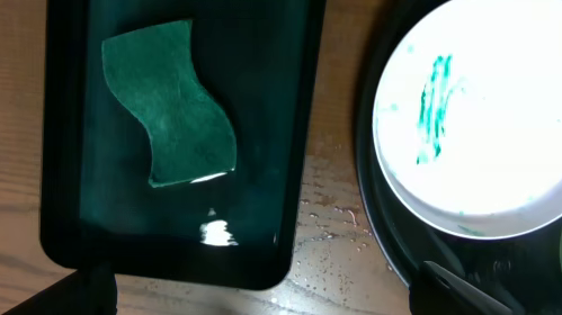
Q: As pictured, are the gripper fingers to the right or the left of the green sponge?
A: right
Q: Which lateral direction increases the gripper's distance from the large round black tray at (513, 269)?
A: left
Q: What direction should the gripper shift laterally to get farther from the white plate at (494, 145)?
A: left
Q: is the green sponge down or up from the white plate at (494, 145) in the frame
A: up
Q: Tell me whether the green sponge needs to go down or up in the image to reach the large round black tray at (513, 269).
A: down
